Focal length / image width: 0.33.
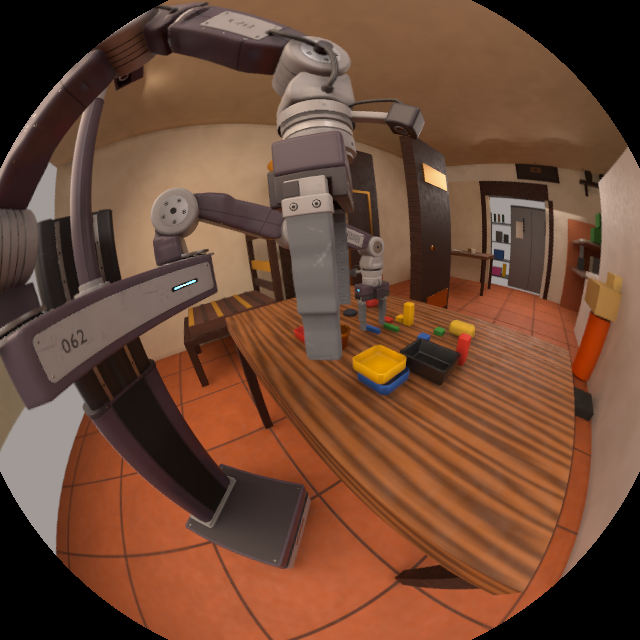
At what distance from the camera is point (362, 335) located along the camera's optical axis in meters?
0.715

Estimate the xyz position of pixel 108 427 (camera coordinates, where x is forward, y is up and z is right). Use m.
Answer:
(0.268, -0.246, -0.485)

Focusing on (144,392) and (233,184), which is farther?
(233,184)

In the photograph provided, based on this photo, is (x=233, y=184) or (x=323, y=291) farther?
(x=233, y=184)

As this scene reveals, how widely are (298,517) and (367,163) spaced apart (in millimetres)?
3021

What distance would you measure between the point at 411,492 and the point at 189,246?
2.836m

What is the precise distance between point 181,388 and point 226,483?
4.666 ft

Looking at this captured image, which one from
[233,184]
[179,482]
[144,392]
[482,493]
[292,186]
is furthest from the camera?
[233,184]

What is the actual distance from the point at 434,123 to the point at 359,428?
3942 mm

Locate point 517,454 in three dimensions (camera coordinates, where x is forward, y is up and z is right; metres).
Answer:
(0.207, -0.241, 0.354)

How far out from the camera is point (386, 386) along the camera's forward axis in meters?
0.423

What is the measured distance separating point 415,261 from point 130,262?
121.38 inches

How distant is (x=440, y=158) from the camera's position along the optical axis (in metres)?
1.502

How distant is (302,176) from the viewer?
0.368 feet

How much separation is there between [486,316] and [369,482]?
3.282 metres

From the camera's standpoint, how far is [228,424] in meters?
1.320

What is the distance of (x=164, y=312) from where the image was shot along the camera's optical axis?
0.258 m

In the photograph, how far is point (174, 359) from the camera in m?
2.237

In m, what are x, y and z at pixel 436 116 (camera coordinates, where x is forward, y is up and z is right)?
(1.708, 2.908, 1.665)

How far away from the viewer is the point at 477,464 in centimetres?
22.8

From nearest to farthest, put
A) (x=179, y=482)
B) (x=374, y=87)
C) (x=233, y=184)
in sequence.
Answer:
(x=179, y=482)
(x=374, y=87)
(x=233, y=184)

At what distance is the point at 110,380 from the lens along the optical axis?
0.306 metres

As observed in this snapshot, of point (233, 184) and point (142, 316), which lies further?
point (233, 184)
